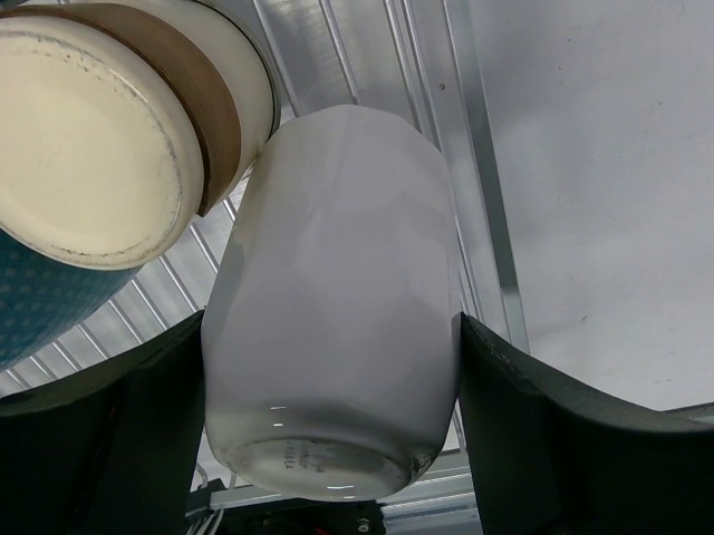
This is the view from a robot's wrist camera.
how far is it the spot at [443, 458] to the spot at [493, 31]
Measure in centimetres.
31.8 centimetres
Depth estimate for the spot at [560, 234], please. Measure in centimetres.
25.7 centimetres
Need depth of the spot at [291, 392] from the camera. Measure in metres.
0.097 metres
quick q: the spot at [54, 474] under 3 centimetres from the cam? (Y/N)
N
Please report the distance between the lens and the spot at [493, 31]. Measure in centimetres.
20.4 centimetres
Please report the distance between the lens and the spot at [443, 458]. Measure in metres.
0.368 metres
